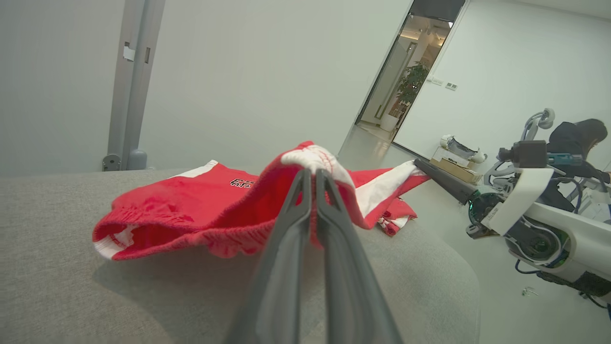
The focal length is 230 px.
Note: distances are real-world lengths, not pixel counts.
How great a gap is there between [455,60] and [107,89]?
3841 millimetres

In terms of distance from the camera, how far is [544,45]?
2.549 metres

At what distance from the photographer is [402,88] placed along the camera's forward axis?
3869mm

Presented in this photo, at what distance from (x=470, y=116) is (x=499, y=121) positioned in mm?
317

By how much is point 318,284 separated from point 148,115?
1.934ft

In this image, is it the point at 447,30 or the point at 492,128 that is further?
the point at 447,30

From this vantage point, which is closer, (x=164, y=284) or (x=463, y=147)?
(x=164, y=284)

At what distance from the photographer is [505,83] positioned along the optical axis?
2.802 m

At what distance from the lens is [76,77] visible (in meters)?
0.448

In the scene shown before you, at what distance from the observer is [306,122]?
1.021 m

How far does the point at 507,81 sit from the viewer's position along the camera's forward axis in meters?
2.790

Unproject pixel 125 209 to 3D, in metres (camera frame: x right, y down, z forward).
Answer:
(-0.158, 0.040, 0.201)

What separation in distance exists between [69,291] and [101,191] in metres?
0.141

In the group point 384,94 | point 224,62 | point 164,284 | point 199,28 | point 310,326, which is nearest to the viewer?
point 164,284

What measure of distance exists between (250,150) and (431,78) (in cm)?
340.9

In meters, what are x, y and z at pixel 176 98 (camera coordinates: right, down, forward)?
(-0.343, -0.176, 0.614)

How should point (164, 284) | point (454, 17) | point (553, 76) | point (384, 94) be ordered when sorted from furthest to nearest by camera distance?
point (384, 94) → point (454, 17) → point (553, 76) → point (164, 284)

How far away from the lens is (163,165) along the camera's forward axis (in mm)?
683

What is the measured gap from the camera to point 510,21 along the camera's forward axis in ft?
8.951

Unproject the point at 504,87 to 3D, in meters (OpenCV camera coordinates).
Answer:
(2.466, -0.957, 2.809)

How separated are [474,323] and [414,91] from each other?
3.939 metres

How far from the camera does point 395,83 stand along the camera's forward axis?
3944 millimetres
